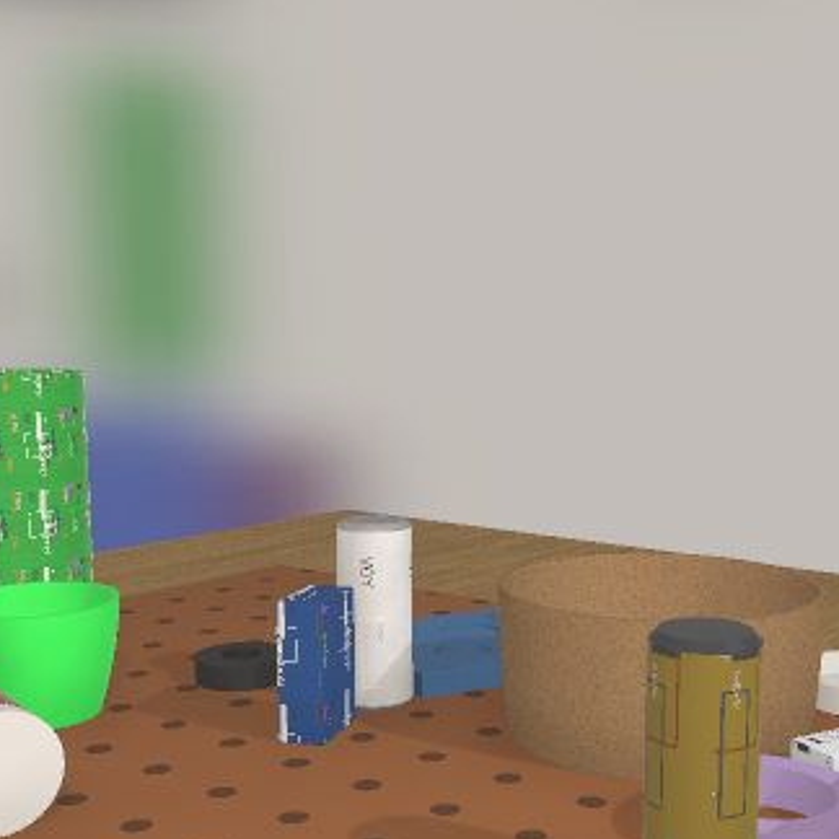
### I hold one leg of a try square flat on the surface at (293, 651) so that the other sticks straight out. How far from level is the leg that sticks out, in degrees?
0

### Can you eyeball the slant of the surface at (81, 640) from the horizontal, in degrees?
82

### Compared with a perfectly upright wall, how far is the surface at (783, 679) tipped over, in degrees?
3

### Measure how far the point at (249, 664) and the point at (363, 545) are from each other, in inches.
5.8

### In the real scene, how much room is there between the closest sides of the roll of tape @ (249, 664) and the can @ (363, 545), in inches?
2.4

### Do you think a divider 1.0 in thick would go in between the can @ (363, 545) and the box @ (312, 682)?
No

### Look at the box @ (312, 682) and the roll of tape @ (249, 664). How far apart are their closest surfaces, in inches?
3.0

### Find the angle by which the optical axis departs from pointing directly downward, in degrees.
85

